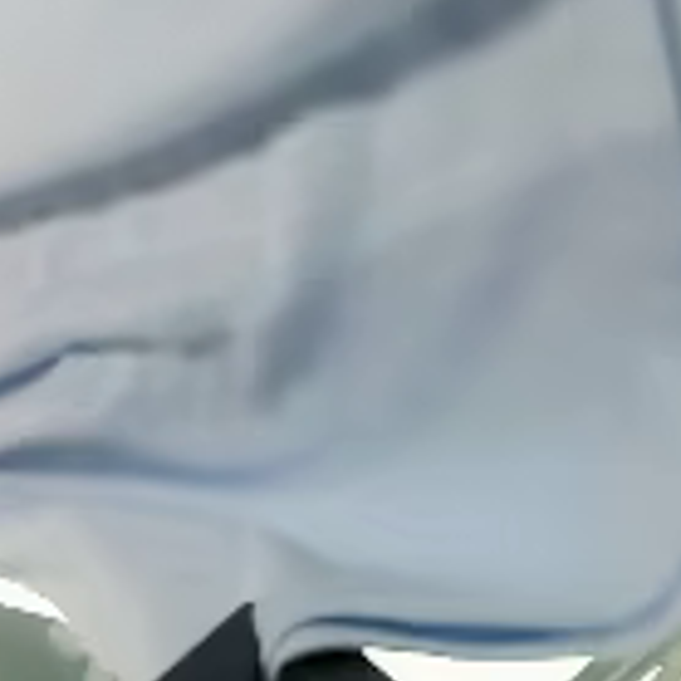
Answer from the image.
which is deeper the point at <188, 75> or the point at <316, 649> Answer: Between the point at <188, 75> and the point at <316, 649>, the one lying at greater depth is the point at <188, 75>.
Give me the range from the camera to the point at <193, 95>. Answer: The depth of the point at <193, 95> is 25.7 cm.
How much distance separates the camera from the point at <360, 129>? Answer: In camera coordinates, the point at <360, 129> has a depth of 23.2 cm.
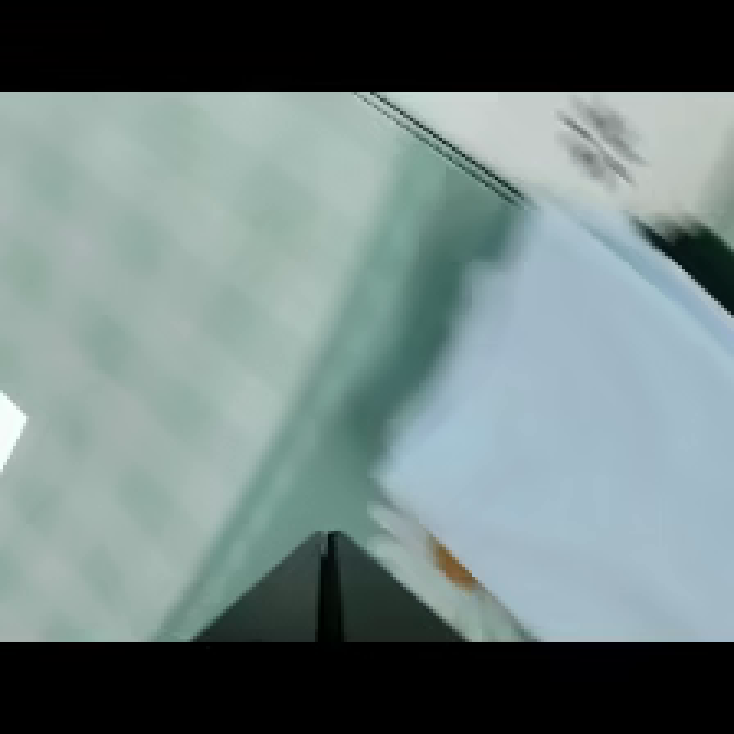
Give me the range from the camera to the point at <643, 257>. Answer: The depth of the point at <643, 257> is 41.0 cm.
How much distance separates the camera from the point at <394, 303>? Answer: In camera coordinates, the point at <394, 303> has a depth of 46.7 cm.
